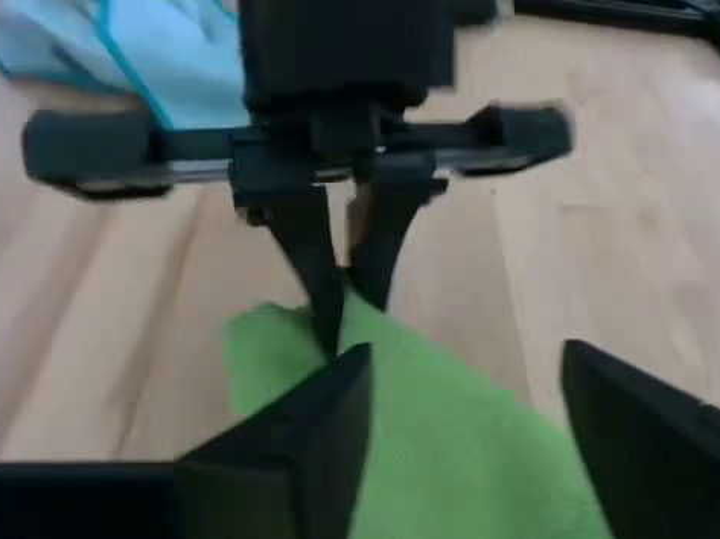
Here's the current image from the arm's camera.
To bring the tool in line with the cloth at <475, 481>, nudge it right.
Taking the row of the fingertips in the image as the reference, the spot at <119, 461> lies below it.
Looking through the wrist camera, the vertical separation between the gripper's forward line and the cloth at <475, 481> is 0.10m down.
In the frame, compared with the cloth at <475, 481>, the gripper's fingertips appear higher.
